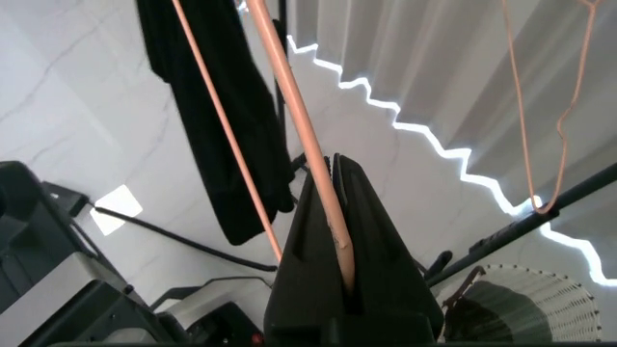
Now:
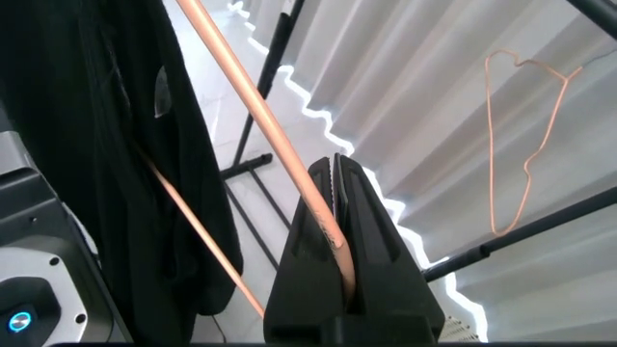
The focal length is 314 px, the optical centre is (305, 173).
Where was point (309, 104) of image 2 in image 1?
[343, 77]
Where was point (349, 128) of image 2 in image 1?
[389, 89]
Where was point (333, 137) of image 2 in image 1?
[375, 102]
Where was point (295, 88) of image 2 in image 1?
[325, 64]
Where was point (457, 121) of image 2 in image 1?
[504, 50]
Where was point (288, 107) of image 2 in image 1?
[324, 86]
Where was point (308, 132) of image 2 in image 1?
[349, 105]
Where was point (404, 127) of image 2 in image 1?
[446, 73]
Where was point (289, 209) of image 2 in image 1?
hidden
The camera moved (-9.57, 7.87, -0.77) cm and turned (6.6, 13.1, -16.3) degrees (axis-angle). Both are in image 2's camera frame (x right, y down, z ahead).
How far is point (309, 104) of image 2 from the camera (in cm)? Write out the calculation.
In image 1: (343, 77)
Lens distortion: small
Corrected for the turn = (343, 77) rotated by (-6.6, -13.1, 16.3) degrees = (291, 120)
Disparity in x = 291 - 309 = -18 px
Pixels from centre = 291 - 305 = -14 px
Depth = (focal length * move right - pixels from centre * move ahead) / disparity = (314 * (-9.57) - (-14) * (-0.77)) / (-18) = (-3004.98 - 10.78) / (-18) = -3015.76 / (-18) = 167.5 cm
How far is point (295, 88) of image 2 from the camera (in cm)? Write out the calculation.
In image 1: (325, 64)
Lens distortion: small
Corrected for the turn = (325, 64) rotated by (-6.6, -13.1, 16.3) degrees = (278, 102)
Disparity in x = 278 - 295 = -17 px
Pixels from centre = 278 - 305 = -27 px
Depth = (focal length * move right - pixels from centre * move ahead) / disparity = (314 * (-9.57) - (-27) * (-0.77)) / (-17) = (-3004.98 - 20.79) / (-17) = -3025.77 / (-17) = 178.0 cm
